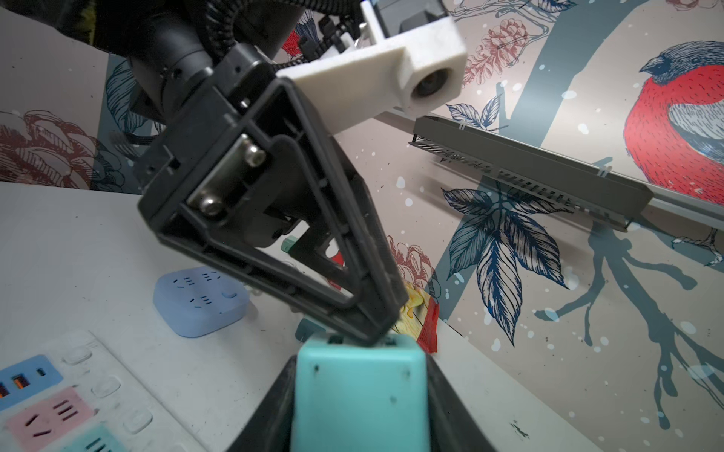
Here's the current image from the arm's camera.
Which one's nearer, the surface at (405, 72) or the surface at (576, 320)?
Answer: the surface at (405, 72)
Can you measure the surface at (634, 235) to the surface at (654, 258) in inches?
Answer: about 1.8 in
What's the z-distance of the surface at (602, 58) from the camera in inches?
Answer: about 20.1 in
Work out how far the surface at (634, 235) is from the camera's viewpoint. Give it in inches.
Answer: about 18.6 in
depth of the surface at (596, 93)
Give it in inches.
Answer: about 20.2 in
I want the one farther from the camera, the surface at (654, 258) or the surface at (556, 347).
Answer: the surface at (556, 347)
